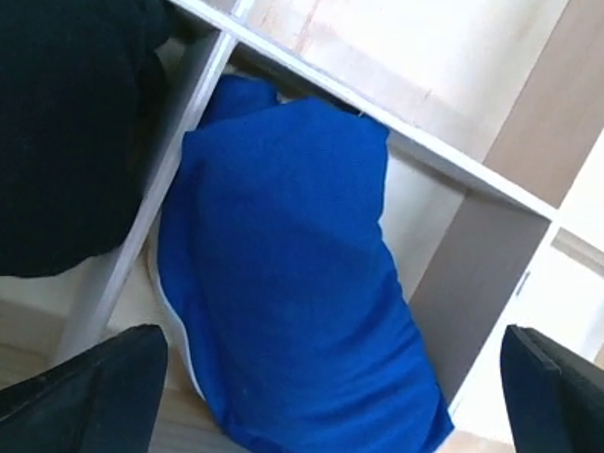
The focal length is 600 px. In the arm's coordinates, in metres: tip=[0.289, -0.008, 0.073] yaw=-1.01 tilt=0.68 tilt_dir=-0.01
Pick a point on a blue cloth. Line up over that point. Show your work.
Blue cloth: at (278, 272)
Where the gripper would land: (319, 326)
Offset right in the image ≈ -0.011 m
Offset up in the image ≈ 0.016 m
Image right, in the arm's axes = (cos(yaw), sin(yaw)) = (cos(-1.01), sin(-1.01)) = (0.532, -0.847)
Image up, in the arm's axes = (-sin(yaw), cos(yaw)) = (0.847, 0.532)
Move = offset right * image right + offset up * image up = -0.011 * (0.532, -0.847) + 0.016 * (0.847, 0.532) = (0.008, 0.018) m
Goal = tip + move = (0.289, -0.008) + (0.008, 0.018) = (0.297, 0.010) m
Length of the move = sqrt(0.008^2 + 0.018^2) = 0.01970 m
Lined up before moving (within 0.02 m)? 0.01970 < 0.02, so yes
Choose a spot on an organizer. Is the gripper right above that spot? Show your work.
Organizer: at (600, 75)
Where the gripper would land: (319, 326)
Offset right in the image ≈ 0.098 m
Offset up in the image ≈ 0.062 m
Image right, in the arm's axes = (cos(yaw), sin(yaw)) = (cos(-1.01), sin(-1.01)) = (0.532, -0.847)
Image up, in the arm's axes = (-sin(yaw), cos(yaw)) = (0.847, 0.532)
Move = offset right * image right + offset up * image up = 0.098 * (0.532, -0.847) + 0.062 * (0.847, 0.532) = (0.105, -0.050) m
Goal = tip + move = (0.289, -0.008) + (0.105, -0.050) = (0.394, -0.058) m
Length of the move = sqrt(0.105^2 + (-0.050)^2) = 0.116 m
Lined up (within 0.02 m)? 0.116 >= 0.02, so no
